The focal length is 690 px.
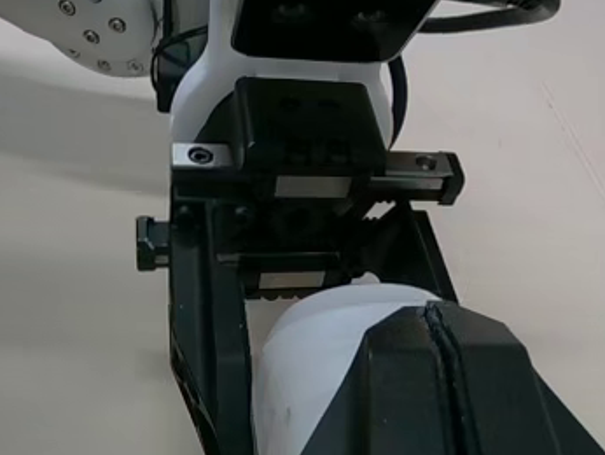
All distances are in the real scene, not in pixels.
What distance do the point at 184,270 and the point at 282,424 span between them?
68 millimetres

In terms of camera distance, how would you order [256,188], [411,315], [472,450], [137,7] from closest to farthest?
[472,450] < [411,315] < [256,188] < [137,7]

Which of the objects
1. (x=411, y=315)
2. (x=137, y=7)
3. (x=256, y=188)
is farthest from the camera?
(x=137, y=7)

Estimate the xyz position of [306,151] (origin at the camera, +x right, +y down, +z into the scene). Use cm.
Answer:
(0.1, -1.7, 15.5)

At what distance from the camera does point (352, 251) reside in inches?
7.03

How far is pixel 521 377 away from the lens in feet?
0.222

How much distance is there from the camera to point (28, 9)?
245 millimetres

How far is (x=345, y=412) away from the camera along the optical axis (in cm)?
6.8

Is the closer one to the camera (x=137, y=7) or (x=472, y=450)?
(x=472, y=450)

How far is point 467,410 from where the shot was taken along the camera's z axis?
64 mm

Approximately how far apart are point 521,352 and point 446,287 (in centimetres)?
8.7

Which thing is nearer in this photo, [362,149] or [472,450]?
[472,450]

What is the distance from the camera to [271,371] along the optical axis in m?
0.105

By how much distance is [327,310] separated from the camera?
0.105 metres

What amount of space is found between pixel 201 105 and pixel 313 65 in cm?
3.2

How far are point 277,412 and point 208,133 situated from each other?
94 mm

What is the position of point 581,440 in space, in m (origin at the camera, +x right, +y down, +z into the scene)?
(0.029, 0.022, 0.066)

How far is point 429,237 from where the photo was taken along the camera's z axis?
0.166 meters

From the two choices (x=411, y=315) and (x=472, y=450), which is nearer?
(x=472, y=450)

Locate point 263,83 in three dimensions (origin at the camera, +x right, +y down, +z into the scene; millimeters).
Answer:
(-9, -33, 163)

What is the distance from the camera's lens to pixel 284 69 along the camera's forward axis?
0.162m

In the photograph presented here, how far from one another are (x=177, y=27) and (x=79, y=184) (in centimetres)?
7.6
